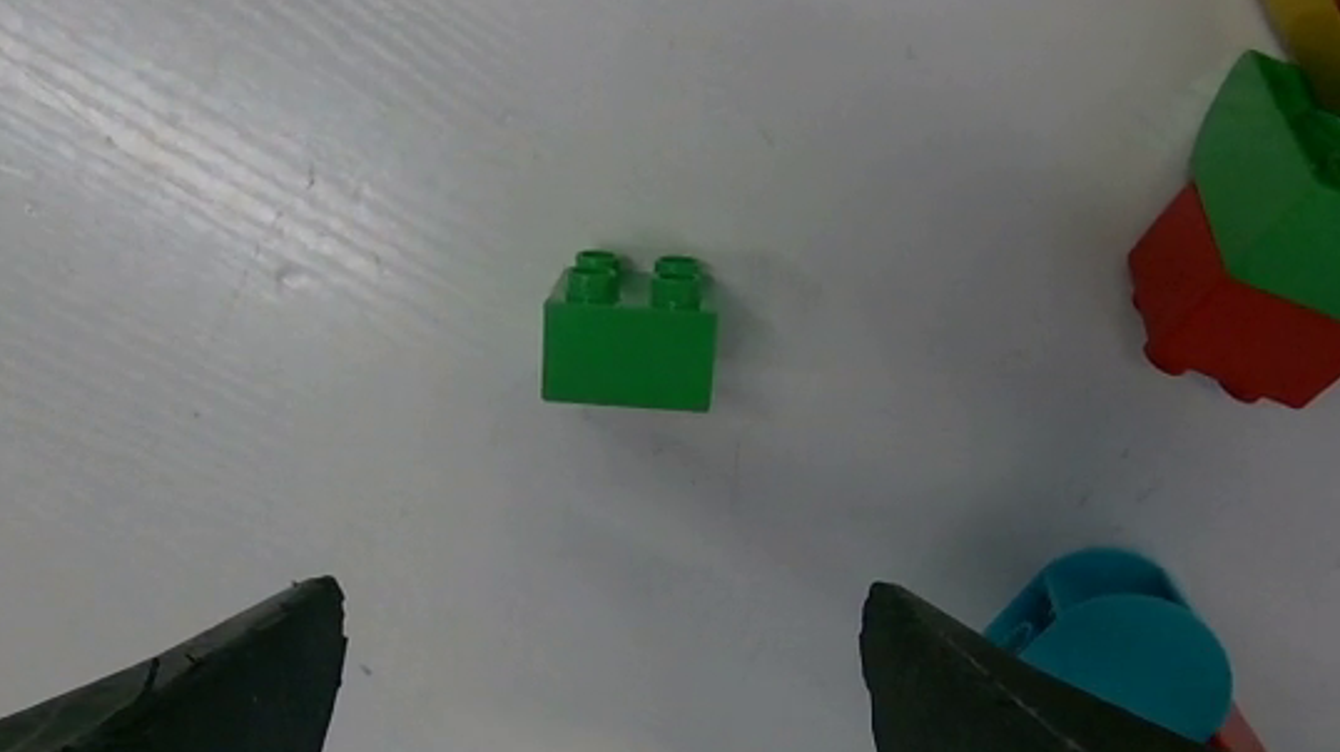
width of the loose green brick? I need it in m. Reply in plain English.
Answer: Approximately 0.032 meters.
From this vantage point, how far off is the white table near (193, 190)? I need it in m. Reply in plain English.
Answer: It's roughly 0.201 meters from the lens.
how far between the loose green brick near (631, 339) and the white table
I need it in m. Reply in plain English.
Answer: About 0.100 meters.
